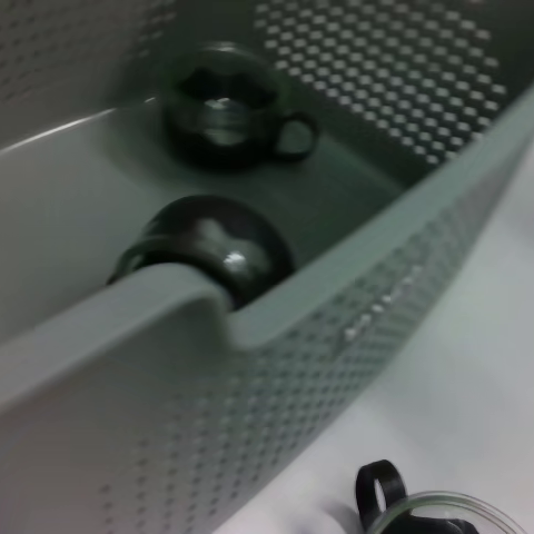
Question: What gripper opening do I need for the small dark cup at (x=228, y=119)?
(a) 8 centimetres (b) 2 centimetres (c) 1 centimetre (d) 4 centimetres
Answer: a

